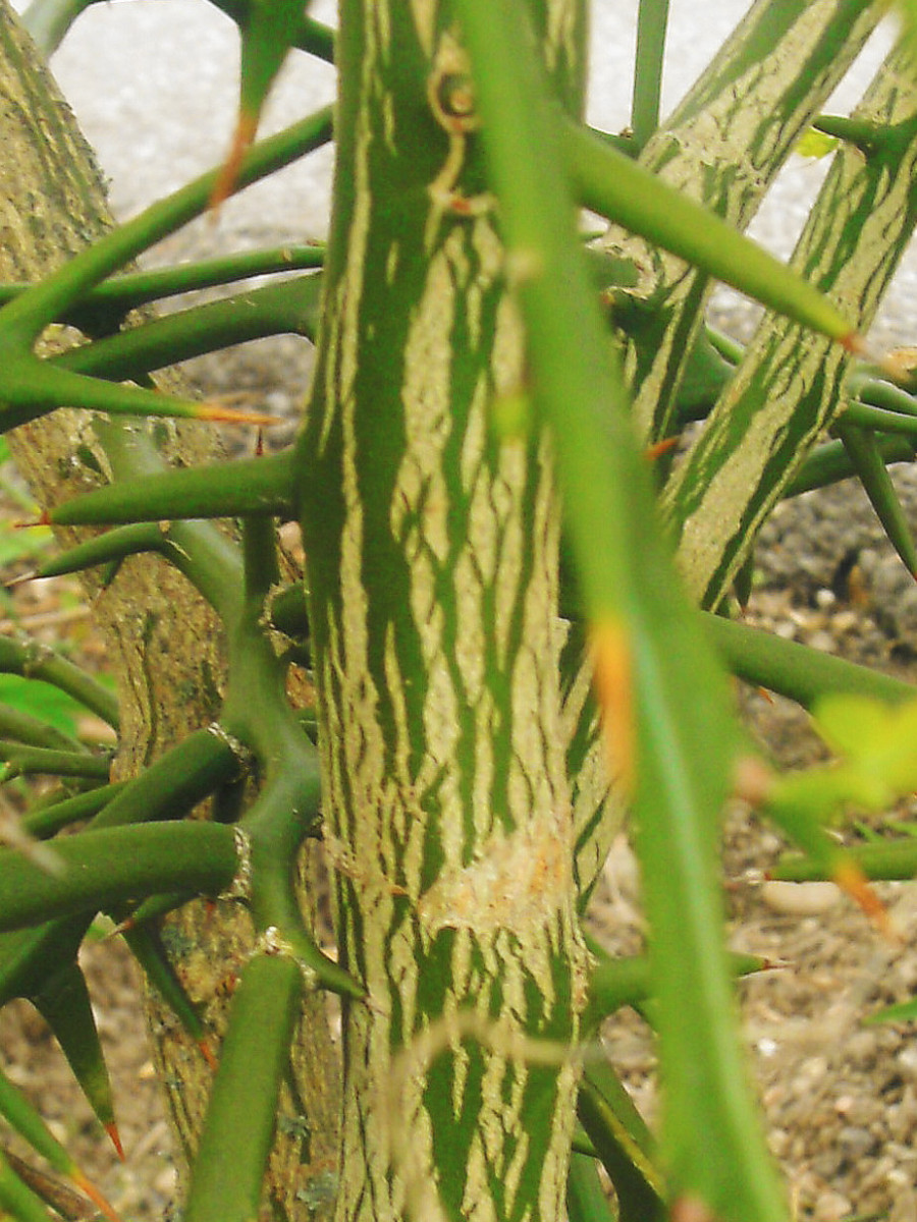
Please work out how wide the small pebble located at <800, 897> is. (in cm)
0.6 centimetres
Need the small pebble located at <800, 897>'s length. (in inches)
0.6 inches
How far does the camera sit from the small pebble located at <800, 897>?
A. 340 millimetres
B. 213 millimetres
A
